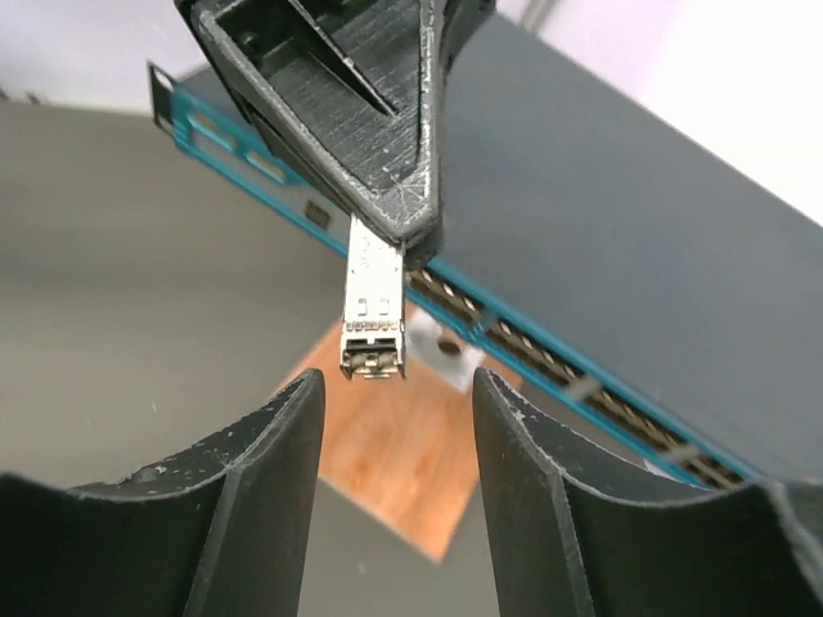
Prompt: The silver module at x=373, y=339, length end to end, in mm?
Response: about 36 mm

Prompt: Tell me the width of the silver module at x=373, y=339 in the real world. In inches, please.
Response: about 0.5 in

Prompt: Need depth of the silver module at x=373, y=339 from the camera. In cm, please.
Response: about 11.3 cm

